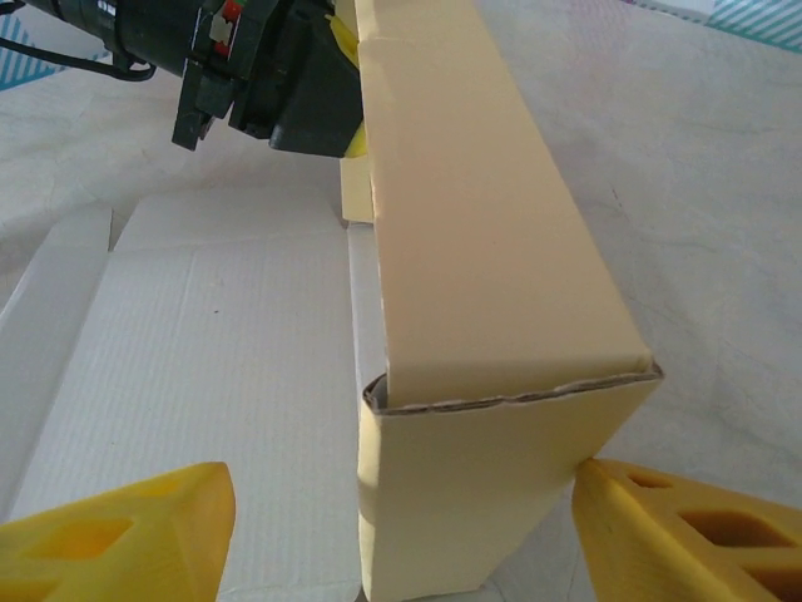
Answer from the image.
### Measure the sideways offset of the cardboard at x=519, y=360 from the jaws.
right by 1.5 centimetres

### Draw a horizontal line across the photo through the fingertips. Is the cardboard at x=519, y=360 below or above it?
above

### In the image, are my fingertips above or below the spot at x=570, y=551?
above

